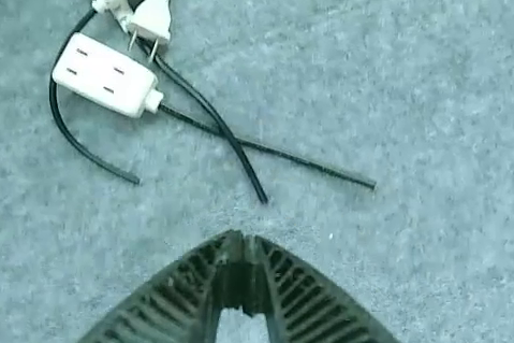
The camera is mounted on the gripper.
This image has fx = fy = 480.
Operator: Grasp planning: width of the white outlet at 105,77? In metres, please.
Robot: Somewhere near 0.030 metres.
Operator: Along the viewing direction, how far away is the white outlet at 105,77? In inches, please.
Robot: I'd estimate 10.3 inches.
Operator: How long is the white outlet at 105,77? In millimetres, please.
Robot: Around 57 millimetres, longest side.
